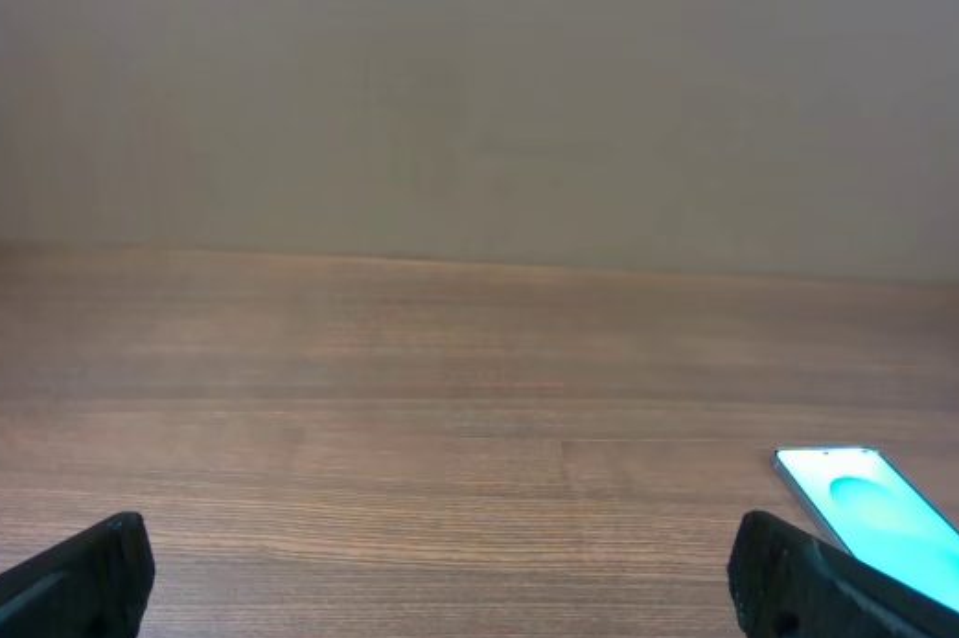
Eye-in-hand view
(1) would 42 cm of forward travel leave the gripper short of the phone
Solution: no
(2) In the photo, does the phone appear to the left of the hand?
Solution: no
